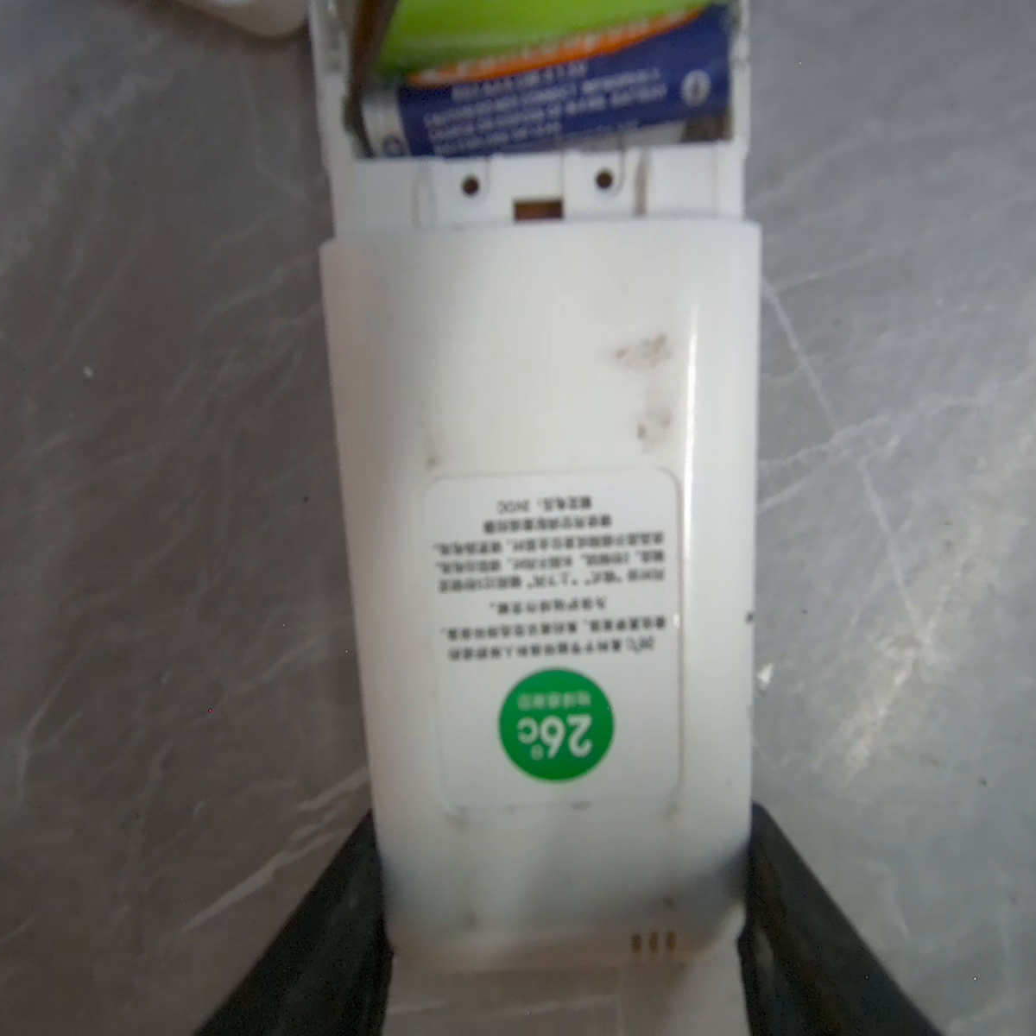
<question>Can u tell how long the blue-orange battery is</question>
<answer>4.3 centimetres</answer>
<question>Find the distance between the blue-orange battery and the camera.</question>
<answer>6.7 centimetres</answer>
